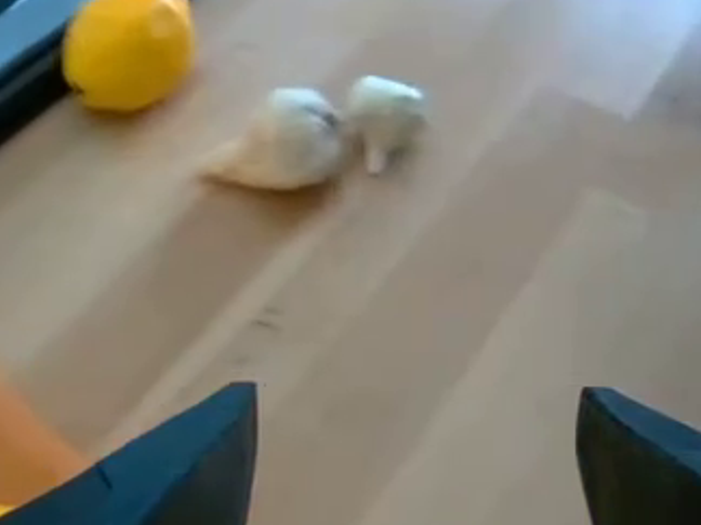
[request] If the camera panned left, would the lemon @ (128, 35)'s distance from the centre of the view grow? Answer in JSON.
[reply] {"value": "no"}
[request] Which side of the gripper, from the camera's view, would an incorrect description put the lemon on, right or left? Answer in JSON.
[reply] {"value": "right"}
